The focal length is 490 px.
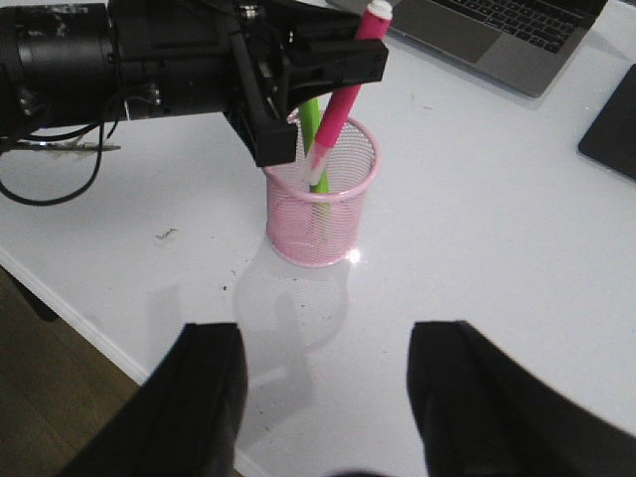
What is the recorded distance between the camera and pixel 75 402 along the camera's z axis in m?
1.100

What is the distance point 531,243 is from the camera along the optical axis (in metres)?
0.448

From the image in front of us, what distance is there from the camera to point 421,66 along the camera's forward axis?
23.25 inches

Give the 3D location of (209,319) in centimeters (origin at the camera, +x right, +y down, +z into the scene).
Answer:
(-8.3, 7.2, 38.4)

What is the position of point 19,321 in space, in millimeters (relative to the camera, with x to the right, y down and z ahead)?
(-720, 230, 1203)

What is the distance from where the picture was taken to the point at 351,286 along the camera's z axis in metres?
0.409

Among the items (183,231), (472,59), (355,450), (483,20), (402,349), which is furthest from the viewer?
(483,20)

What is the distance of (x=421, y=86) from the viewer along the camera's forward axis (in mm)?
567

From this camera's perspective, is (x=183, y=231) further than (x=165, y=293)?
Yes

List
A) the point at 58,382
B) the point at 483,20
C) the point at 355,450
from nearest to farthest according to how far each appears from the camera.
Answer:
the point at 355,450, the point at 483,20, the point at 58,382

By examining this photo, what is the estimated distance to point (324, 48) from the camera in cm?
26.1

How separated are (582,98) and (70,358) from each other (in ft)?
3.789

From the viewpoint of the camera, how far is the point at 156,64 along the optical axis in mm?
241

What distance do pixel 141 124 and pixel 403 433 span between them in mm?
379

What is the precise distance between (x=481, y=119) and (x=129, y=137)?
14.66 inches

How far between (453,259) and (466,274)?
0.017 meters

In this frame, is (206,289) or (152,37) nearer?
(152,37)

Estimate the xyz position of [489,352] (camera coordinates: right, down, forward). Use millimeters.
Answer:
(34, 25, 96)

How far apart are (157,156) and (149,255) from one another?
0.375 feet

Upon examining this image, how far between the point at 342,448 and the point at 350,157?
0.216 metres

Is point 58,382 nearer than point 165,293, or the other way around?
point 165,293

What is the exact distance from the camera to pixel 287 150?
235 millimetres

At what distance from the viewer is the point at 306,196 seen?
1.108 ft
